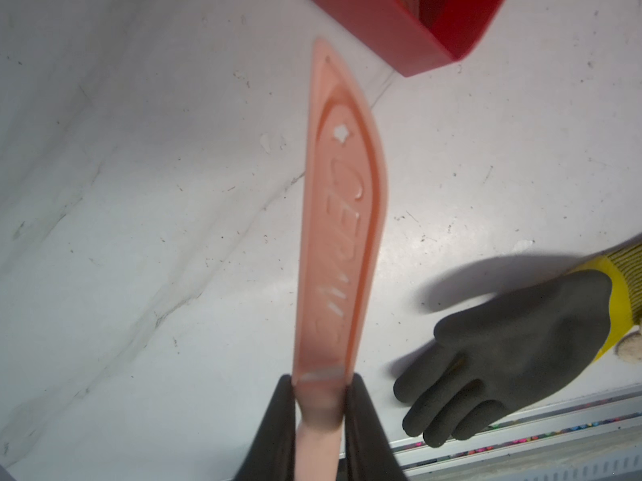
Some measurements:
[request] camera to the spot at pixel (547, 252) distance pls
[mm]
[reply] The spot at pixel (547, 252) sits about 206 mm away.
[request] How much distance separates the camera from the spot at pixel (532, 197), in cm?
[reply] Roughly 19.0 cm from the viewpoint.
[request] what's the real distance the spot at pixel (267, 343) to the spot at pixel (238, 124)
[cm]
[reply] Estimated: 16.1 cm.
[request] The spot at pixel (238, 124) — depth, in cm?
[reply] Estimated at 16.8 cm.
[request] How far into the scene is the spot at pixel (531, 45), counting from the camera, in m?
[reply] I'd say 0.157 m.
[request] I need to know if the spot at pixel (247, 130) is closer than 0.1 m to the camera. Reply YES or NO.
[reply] NO
